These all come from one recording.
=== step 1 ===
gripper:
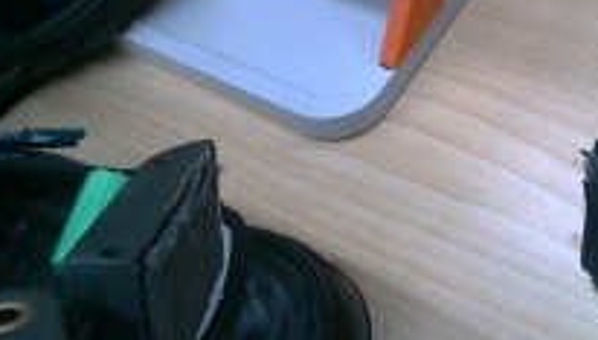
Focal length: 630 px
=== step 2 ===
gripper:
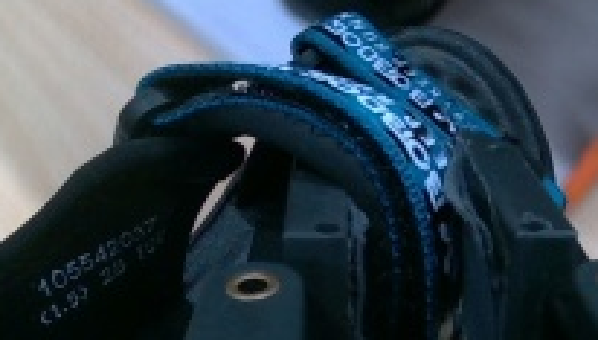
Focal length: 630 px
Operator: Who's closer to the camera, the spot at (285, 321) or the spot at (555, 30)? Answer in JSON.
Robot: {"estimate": "spot at (285, 321)"}
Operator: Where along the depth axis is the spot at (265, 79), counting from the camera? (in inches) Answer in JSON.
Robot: {"estimate_in": 4.3}
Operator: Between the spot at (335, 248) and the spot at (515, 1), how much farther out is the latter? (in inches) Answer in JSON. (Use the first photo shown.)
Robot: {"estimate_in": 1.3}
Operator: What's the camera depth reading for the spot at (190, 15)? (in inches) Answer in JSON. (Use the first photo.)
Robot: {"estimate_in": 10.5}
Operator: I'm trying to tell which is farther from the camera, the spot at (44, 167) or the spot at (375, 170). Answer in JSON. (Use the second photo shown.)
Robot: {"estimate": "spot at (44, 167)"}
